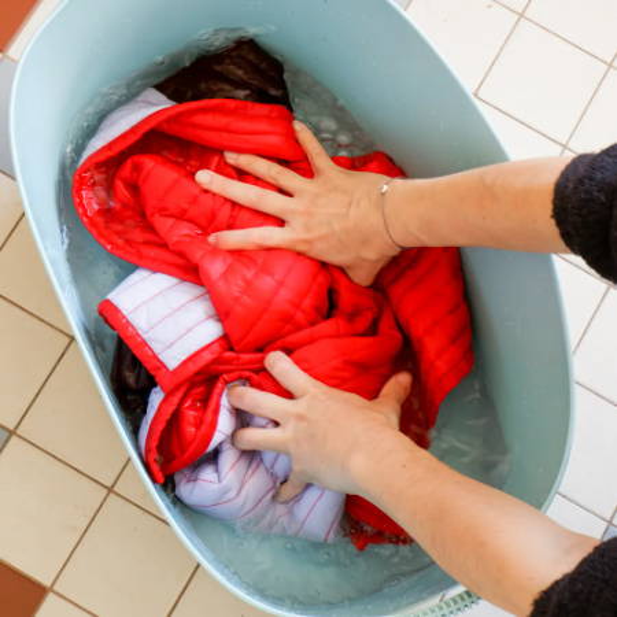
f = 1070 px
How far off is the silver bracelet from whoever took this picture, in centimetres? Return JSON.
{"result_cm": 87.9}
